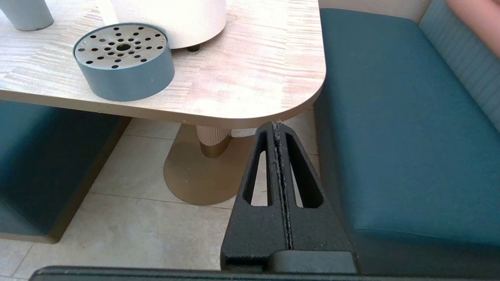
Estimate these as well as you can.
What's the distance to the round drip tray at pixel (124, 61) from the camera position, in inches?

12.4 in

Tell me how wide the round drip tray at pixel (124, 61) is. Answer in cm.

11.2 cm

